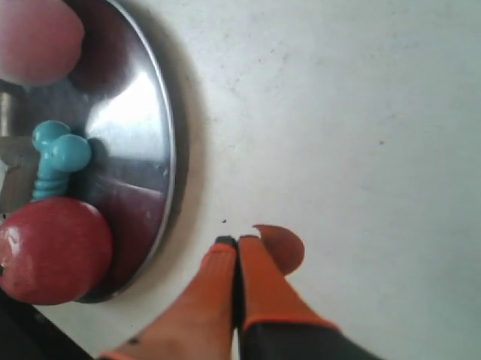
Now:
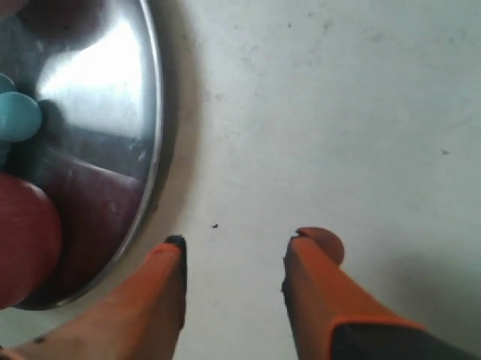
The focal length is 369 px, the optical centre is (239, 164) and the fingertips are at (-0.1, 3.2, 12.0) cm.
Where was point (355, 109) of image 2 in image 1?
[313, 118]
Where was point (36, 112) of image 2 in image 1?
[86, 148]
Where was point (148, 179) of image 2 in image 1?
[169, 190]
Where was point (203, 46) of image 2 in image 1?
[200, 83]
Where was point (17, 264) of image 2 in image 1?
[78, 263]
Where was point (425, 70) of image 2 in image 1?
[357, 81]
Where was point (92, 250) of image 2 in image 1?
[135, 250]
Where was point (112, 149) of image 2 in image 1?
[144, 170]
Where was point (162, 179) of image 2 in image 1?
[182, 189]
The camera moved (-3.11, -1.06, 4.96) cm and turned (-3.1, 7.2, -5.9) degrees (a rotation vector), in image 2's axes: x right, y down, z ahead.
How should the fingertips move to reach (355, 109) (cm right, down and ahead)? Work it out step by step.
Match in image 1: (313, 118)
Lens distortion: small
Corrected for the turn = (313, 118) rotated by (3.1, -7.2, 5.9) degrees = (271, 104)
Shift in x = 271 - 355 = -84 px
Pixels from centre = 271 - 239 = 32 px
Depth = (focal length * move right - pixels from centre * move ahead) / shift = (369 * (-3.11) - 32 * 4.96) / (-84) = (-1147.59 - 158.72) / (-84) = -1306.31 / (-84) = 15.6 cm
Right of the camera = (x - centre x) * depth / focal length = (355 - 239) * 15.6 / 369 = 4.9 cm
Down from the camera = (y - centre y) * depth / focal length = (109 - 164) * 15.6 / 369 = -2.3 cm
Offset = (right, down, depth) - fingertips = (4.9, -2.3, 15.6) - (-0.1, 3.2, 12.0) = (5.0, -5.5, 3.6) cm
Between the fingers? no
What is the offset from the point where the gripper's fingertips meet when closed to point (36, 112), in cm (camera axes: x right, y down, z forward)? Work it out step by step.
Match in image 1: (86, 148)
Lens distortion: small
Corrected for the turn = (86, 148) rotated by (3.1, -7.2, 5.9) degrees = (31, 107)
Shift in x = 31 - 36 = -5 px, too small to triangulate
Estimated depth: about 24.3 cm
Right of the camera: about -13.2 cm
Down from the camera: about -3.4 cm
Offset = (right, down, depth) - fingertips = (-13.2, -3.4, 24.3) - (-0.1, 3.2, 12.0) = (-13.1, -6.6, 12.3) cm
Between the fingers? no
